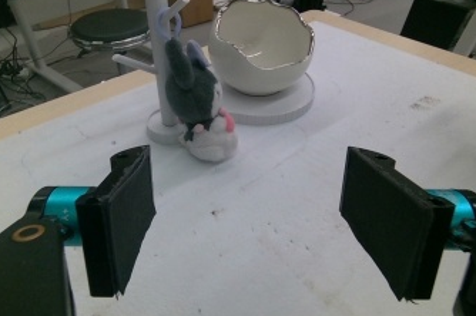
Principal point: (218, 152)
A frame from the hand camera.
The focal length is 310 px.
Along the camera axes (x right, y down, z forward), how far is the small plush toy from the camera in each direction? Give signed values in centimeters.
(-2.2, -5.9, 28.6)
